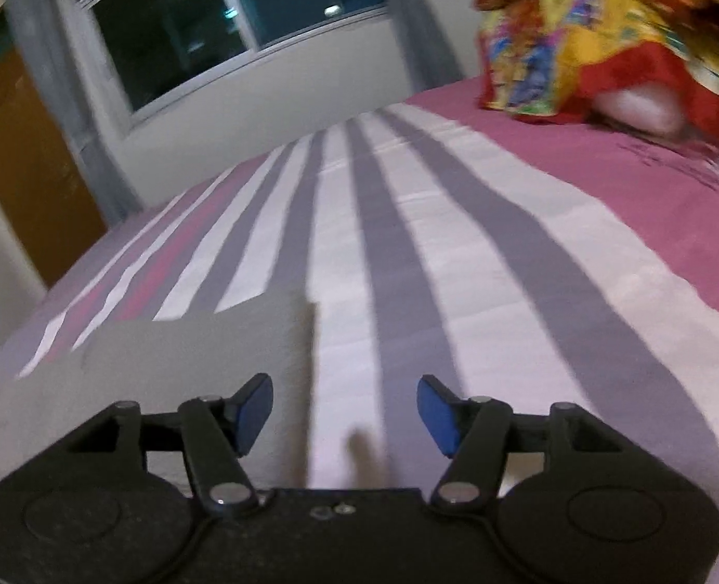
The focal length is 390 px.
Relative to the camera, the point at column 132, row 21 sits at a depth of 1425 millimetres.
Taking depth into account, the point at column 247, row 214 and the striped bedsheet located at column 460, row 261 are 420 millimetres apart.
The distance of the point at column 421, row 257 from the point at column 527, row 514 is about 262 millimetres.
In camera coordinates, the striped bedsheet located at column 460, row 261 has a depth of 280 millimetres.
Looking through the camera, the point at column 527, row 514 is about 49 millimetres away.
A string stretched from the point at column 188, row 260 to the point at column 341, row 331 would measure 359 millimetres.
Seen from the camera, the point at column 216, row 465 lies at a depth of 63 millimetres.
